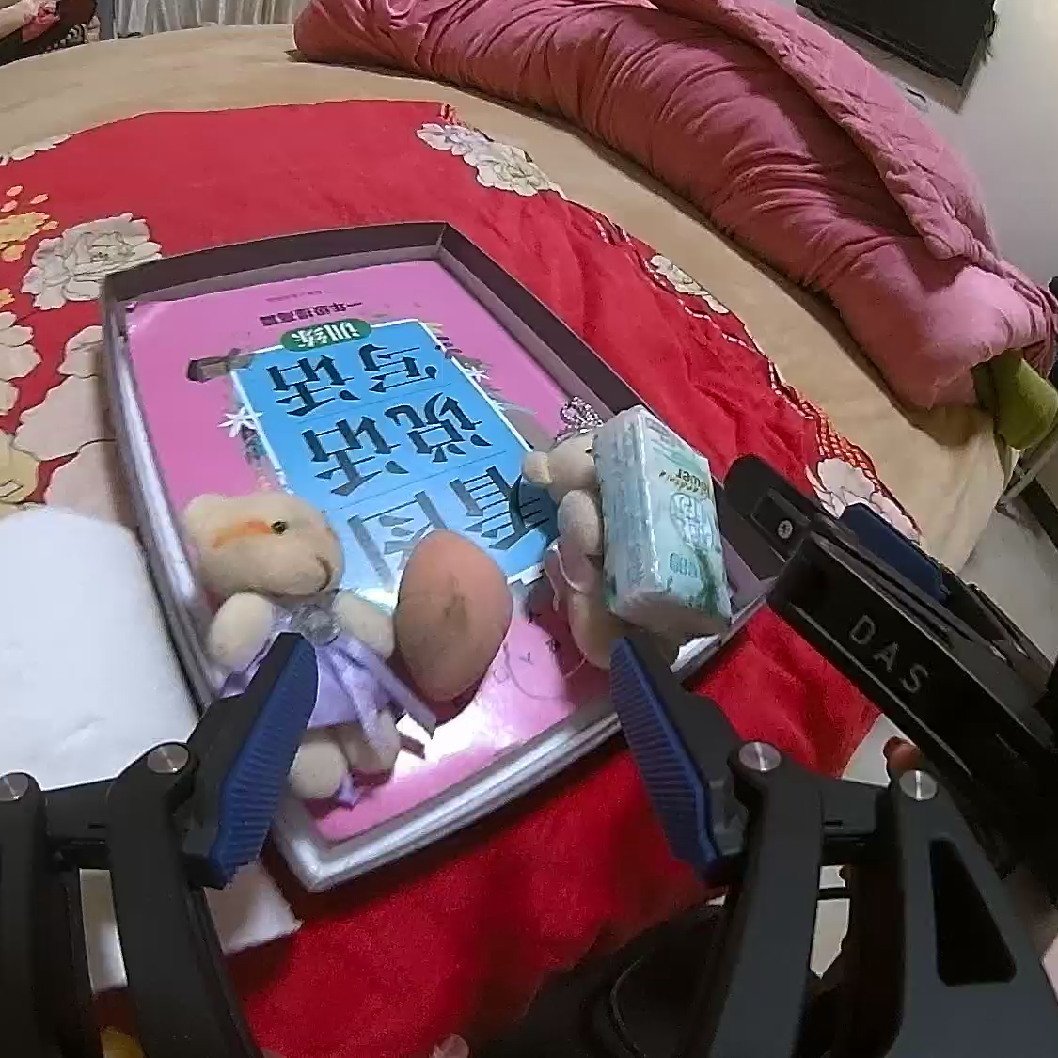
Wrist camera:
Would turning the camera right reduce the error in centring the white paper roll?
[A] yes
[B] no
B
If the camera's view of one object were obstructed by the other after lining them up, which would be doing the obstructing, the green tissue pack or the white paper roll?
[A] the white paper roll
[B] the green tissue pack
A
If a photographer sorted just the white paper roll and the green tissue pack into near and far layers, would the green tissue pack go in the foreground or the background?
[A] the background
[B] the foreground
A
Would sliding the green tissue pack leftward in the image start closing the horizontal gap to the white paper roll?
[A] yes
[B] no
A
